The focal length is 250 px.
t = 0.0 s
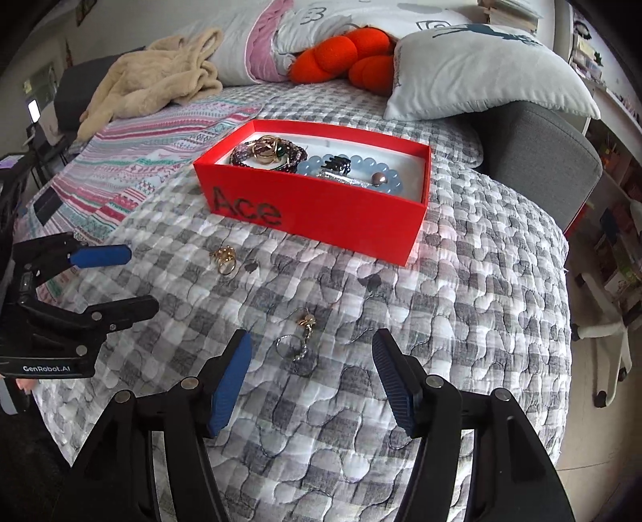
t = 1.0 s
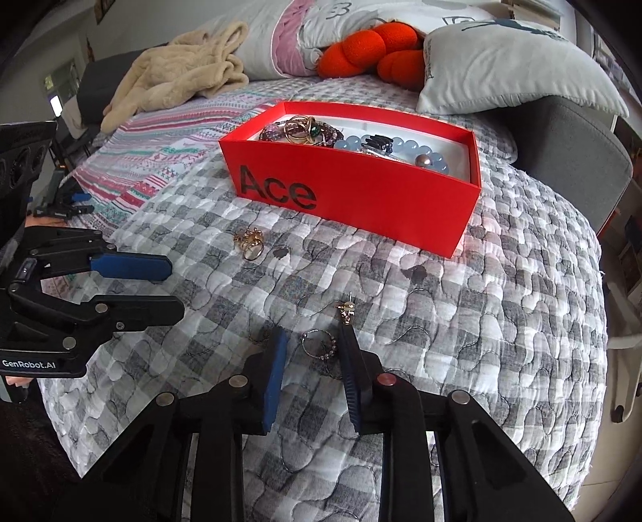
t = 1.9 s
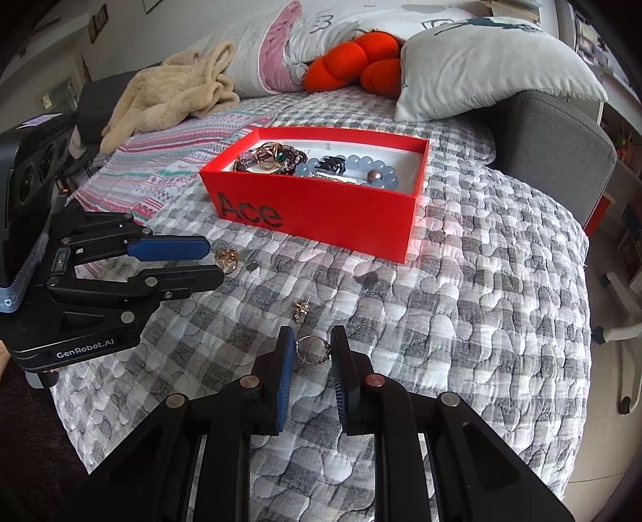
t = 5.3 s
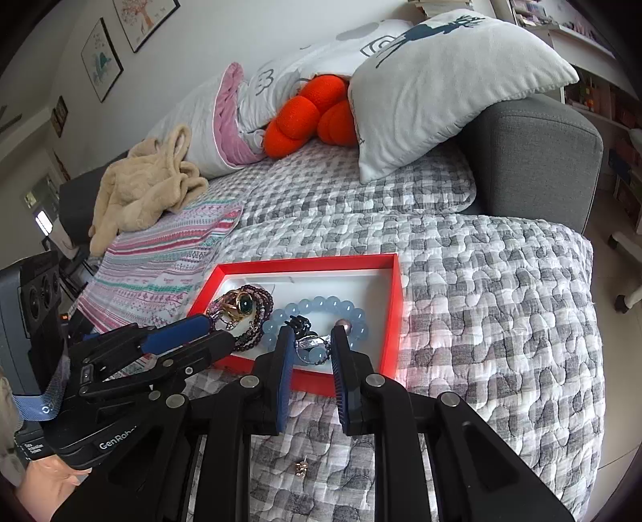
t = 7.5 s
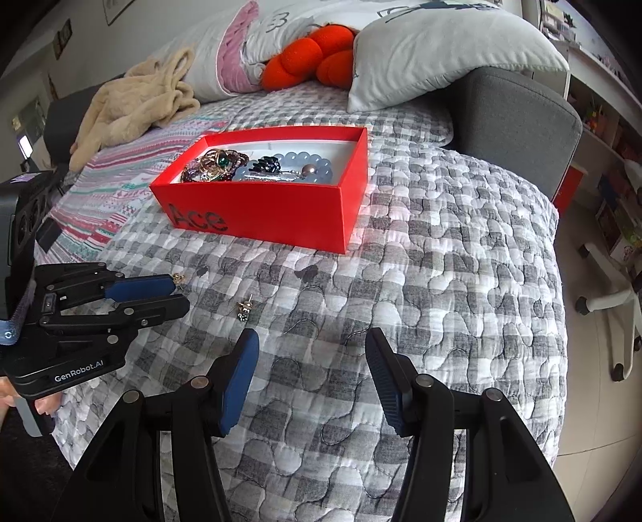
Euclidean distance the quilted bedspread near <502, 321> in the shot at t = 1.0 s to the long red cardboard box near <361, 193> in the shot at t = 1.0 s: 0.12 m
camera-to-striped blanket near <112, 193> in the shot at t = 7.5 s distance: 0.44 m
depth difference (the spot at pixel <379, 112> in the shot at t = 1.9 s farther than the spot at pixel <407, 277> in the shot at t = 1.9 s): 0.26 m
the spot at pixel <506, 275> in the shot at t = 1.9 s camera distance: 0.15 m
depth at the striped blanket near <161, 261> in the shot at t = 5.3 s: 0.60 m
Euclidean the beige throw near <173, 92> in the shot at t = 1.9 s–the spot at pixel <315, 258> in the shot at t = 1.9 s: 1.09 m
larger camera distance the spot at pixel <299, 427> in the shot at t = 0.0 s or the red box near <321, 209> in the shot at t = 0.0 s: The red box near <321, 209> in the shot at t = 0.0 s
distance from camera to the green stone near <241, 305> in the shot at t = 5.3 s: 0.20 m
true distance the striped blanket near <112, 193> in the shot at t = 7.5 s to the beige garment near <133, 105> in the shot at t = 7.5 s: 0.62 m
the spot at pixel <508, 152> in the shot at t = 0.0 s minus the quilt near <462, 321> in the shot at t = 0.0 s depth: 0.10 m
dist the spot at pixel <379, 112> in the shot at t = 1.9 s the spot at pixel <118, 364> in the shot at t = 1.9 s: 0.57 m
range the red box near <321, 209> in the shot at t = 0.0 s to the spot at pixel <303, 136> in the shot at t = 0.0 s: 0.10 m
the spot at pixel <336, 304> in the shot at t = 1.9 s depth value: 0.15 m
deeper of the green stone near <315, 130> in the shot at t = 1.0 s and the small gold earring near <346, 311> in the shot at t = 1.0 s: The green stone
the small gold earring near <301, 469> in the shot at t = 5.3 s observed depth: 0.13 m
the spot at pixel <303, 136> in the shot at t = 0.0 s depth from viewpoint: 0.21 m
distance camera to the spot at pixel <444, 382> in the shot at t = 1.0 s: 0.10 m
